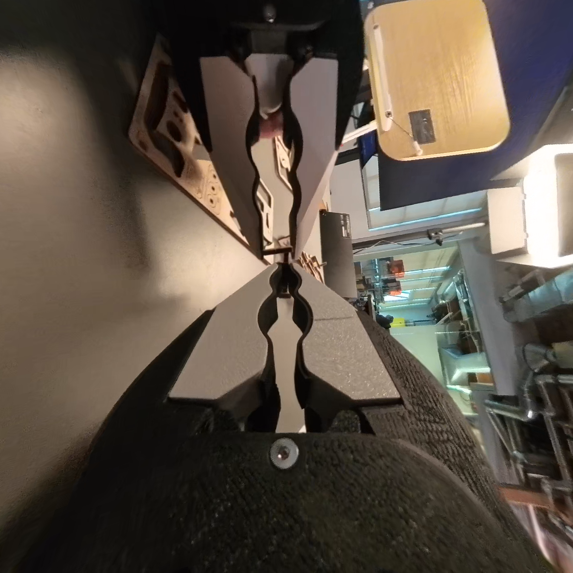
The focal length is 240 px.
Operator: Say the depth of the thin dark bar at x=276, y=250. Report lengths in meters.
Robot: ~0.147 meters.
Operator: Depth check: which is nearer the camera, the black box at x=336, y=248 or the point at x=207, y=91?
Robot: The point at x=207, y=91.
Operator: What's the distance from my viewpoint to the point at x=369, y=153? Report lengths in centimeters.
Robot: ~160.6 centimeters.
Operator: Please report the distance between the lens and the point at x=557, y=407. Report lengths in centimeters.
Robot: ~342.9 centimeters.
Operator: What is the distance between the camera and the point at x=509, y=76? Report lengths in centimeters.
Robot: ~125.6 centimeters.
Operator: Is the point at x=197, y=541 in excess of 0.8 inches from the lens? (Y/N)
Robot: Y.
